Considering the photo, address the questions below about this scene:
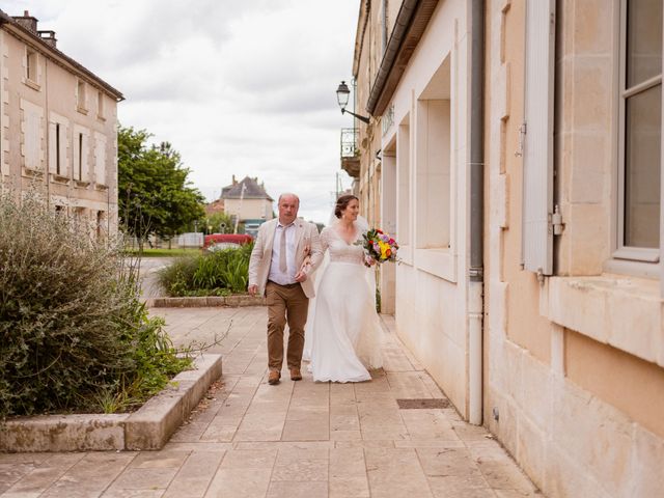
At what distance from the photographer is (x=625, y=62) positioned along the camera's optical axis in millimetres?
3689

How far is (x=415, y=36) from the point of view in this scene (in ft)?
29.2

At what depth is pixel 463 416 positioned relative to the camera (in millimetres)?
6020

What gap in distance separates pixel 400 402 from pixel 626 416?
12.1 ft

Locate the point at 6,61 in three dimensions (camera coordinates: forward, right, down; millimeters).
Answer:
(26062, -11302, -6507)

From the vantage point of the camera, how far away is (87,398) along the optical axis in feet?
18.4

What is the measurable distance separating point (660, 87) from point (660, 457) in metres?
1.55

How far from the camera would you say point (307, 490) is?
14.3 ft

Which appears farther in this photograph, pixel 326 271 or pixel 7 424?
pixel 326 271

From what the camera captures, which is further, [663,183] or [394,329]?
[394,329]

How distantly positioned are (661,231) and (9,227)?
14.3ft

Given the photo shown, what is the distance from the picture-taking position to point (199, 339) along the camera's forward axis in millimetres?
10836

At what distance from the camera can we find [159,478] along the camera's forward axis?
4566 millimetres

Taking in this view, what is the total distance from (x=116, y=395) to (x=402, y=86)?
661 centimetres

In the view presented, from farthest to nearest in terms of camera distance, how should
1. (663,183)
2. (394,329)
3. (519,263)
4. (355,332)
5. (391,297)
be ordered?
(391,297), (394,329), (355,332), (519,263), (663,183)

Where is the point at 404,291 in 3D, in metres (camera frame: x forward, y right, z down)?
(10.42, 1.00, 0.58)

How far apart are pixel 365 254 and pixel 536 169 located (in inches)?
170

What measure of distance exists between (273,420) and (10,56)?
24483 mm

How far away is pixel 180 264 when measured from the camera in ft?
56.3

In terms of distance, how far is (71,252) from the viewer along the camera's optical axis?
5.58 metres

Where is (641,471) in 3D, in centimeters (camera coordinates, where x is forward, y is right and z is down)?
(295, 122, 88)

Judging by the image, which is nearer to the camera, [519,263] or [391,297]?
[519,263]

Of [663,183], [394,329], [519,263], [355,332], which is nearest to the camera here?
[663,183]
